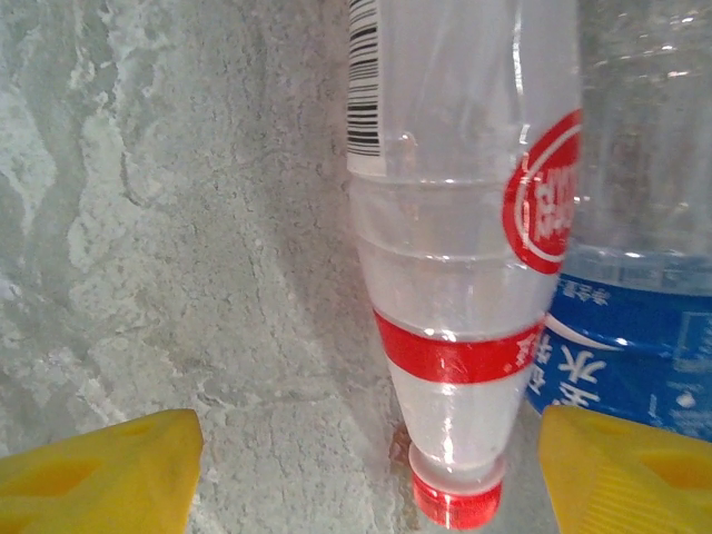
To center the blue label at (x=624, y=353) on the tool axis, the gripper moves 2.5 inches right and 0.2 inches up.
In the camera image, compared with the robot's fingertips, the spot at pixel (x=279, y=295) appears higher.
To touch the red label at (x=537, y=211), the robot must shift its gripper 1.4 inches right, 1.7 inches up and 0.8 inches forward.
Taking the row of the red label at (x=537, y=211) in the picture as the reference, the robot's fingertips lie below it.
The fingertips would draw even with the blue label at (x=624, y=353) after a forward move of 0.8 inches.
